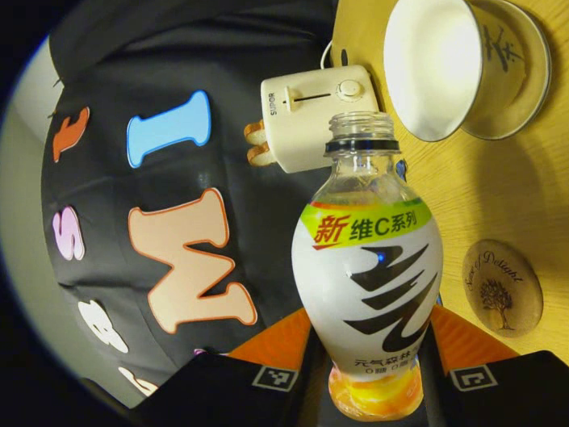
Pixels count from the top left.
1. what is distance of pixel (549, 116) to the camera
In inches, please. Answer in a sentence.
From where the picture was taken, pixel (549, 116) is about 3 inches away.
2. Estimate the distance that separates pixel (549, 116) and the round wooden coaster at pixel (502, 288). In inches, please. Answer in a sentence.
The actual distance between pixel (549, 116) and the round wooden coaster at pixel (502, 288) is close to 6 inches.
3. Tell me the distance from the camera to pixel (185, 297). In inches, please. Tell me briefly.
The camera is separated from pixel (185, 297) by 26 inches.
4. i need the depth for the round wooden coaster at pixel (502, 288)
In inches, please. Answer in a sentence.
The round wooden coaster at pixel (502, 288) lies at roughly 6 inches from the camera.
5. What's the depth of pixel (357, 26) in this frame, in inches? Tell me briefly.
Pixel (357, 26) is at a depth of 14 inches.
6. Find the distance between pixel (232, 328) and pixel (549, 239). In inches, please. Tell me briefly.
Pixel (232, 328) and pixel (549, 239) are 29 inches apart.
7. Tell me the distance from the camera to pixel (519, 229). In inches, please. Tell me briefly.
In camera coordinates, pixel (519, 229) has a depth of 5 inches.
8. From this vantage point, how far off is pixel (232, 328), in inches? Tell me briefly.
Measured from the camera, pixel (232, 328) is 26 inches away.
